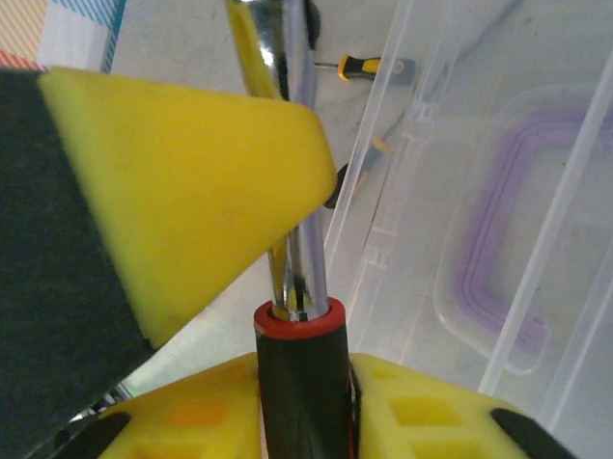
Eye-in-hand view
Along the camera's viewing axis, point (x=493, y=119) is 9 inches out.
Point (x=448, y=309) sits 9 inches from the camera.
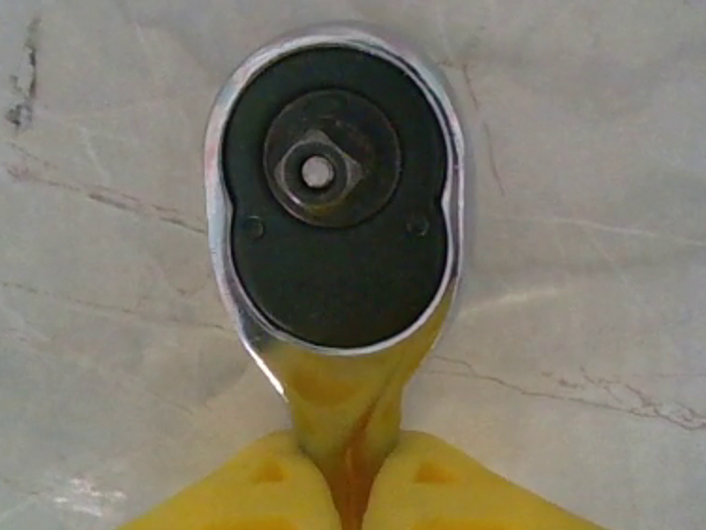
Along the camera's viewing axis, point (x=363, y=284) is 3 inches out.
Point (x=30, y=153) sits 3 inches from the camera.
